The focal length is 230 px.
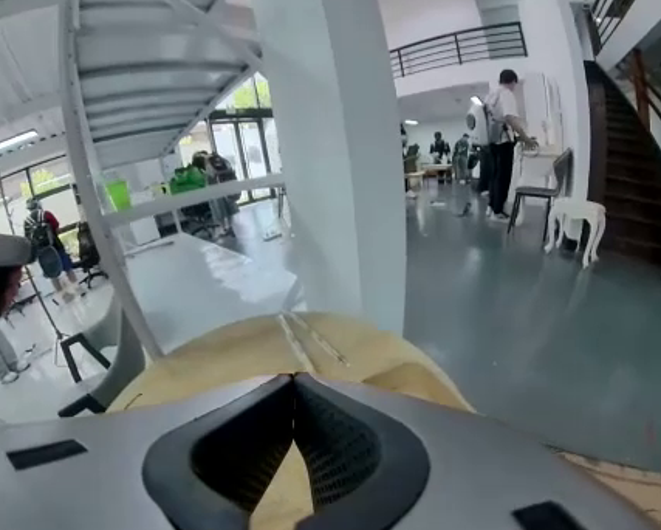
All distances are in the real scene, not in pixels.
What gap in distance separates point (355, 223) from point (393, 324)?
0.422 m

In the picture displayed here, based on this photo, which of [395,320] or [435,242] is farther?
[435,242]

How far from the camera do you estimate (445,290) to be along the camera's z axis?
1.458m

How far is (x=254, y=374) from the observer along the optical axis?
1.268 ft

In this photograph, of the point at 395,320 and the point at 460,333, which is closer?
the point at 395,320

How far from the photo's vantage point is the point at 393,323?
756mm

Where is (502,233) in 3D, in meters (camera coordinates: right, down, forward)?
(1.737, -0.301, 2.103)

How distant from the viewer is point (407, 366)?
0.368 meters

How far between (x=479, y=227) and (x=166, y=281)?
110.45 inches

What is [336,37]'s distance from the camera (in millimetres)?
343

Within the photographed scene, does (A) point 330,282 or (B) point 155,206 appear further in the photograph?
(A) point 330,282

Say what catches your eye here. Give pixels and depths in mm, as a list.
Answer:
- container (424, 380): 341 mm

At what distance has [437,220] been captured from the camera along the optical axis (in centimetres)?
262.1

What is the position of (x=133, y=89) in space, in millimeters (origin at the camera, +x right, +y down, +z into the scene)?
(-656, -604, 508)

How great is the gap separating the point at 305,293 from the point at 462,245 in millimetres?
1807

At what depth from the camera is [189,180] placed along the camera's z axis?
1.743 ft

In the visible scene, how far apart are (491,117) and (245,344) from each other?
9.663 ft

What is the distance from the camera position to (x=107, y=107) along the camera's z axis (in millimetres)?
527
